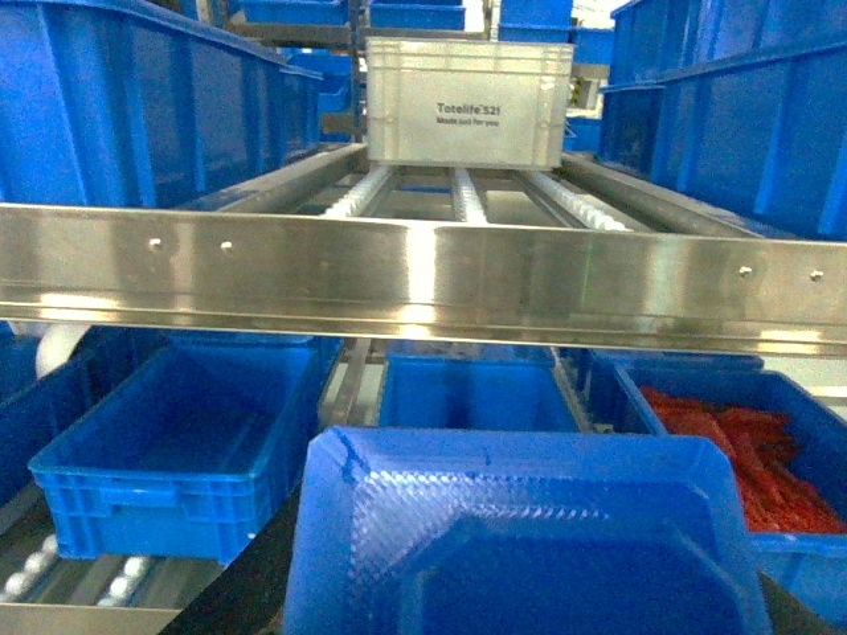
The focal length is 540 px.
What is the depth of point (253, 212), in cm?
50.8
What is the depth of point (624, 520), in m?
0.067
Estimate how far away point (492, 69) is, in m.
0.978
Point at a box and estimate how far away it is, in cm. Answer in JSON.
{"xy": [469, 105], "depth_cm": 100.4}
